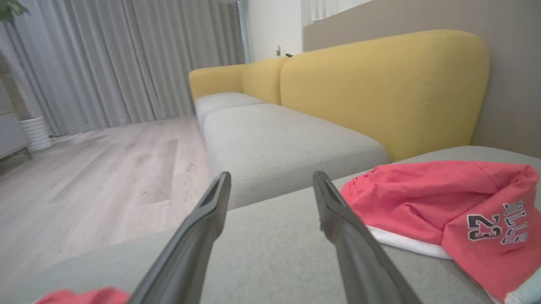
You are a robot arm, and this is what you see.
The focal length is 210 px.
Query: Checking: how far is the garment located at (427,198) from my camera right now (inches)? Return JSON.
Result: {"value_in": 10.0}
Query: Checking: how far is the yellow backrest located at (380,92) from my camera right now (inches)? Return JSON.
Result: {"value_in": 29.2}
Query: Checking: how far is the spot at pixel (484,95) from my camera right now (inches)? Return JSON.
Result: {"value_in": 26.8}
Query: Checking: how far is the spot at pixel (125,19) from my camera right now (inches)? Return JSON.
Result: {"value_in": 102.8}
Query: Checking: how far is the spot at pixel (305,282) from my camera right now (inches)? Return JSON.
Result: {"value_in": 8.8}
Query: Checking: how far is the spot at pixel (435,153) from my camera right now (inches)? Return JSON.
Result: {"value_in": 21.1}
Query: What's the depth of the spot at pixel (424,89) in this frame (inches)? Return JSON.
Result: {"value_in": 24.0}
